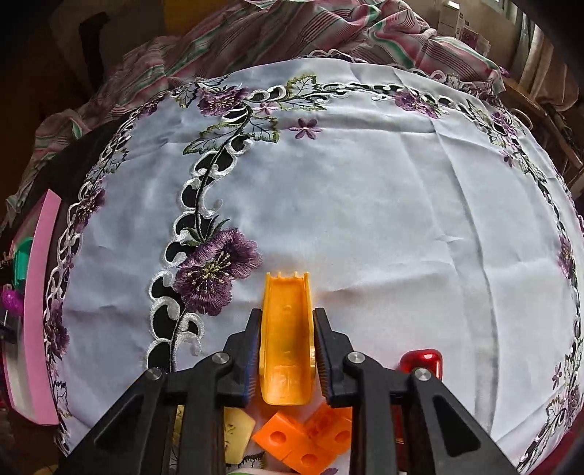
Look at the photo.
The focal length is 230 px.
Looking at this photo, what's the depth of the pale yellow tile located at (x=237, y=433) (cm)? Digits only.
8.3
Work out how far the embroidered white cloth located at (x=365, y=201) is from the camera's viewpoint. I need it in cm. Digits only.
15.0
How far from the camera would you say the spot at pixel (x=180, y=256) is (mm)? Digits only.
146
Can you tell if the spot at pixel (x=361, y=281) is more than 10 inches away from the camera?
No
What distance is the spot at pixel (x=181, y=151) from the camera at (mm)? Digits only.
189
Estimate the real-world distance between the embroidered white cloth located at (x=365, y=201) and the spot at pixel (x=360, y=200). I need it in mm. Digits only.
4
